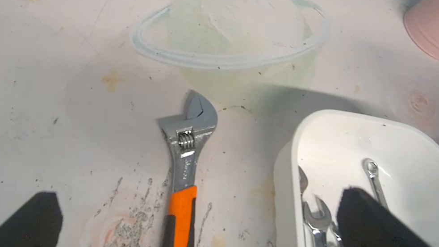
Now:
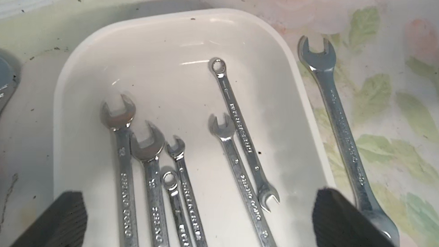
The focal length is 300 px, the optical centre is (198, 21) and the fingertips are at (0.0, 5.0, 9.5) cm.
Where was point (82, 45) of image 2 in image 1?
[307, 120]
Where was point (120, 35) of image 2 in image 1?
[330, 120]
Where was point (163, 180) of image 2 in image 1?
out of view
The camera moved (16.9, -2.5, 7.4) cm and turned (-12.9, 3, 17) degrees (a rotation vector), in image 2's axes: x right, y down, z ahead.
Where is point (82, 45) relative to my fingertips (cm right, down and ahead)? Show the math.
Same point in image 1: (307, 120)
Lens distortion: small
With the camera's turn undone = (307, 120) rotated by (12.9, -3, -17) degrees = (299, 18)
Disparity in x = 299 - 82 = 217 px
Pixels from centre = 299 - 198 = 101 px
Depth = (focal length · move right - pixels from centre · move ahead) / disparity = (300 · 16.9 - 101 · 7.4) / 217 = (5070 - 747.4) / 217 = 4322.6 / 217 = 19.9 cm
Right of the camera ≈ -7.7 cm
Down from the camera ≈ 1.4 cm
Offset = (right, down, depth) - fingertips = (-7.7, 1.4, 19.9) - (0.0, 5.0, 9.5) = (-7.7, -3.6, 10.4) cm
Between the fingers? no
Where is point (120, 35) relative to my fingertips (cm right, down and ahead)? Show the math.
Same point in image 1: (330, 120)
Lens distortion: small
With the camera's turn undone = (330, 120) rotated by (12.9, -3, -17) degrees = (320, 11)
Disparity in x = 320 - 120 = 200 px
Pixels from centre = 320 - 198 = 122 px
Depth = (focal length · move right - pixels from centre · move ahead) / disparity = (300 · 16.9 - 122 · 7.4) / 200 = (5070 - 902.8) / 200 = 4167.2 / 200 = 20.8 cm
Right of the camera = (x - centre x) · depth / focal length = (120 - 198) · 20.8 / 300 = -5.4 cm
Down from the camera = (y - centre y) · depth / focal length = (35 - 21) · 20.8 / 300 = 1.0 cm
Offset = (right, down, depth) - fingertips = (-5.4, 1.0, 20.8) - (0.0, 5.0, 9.5) = (-5.4, -4.0, 11.3) cm
Between the fingers? no
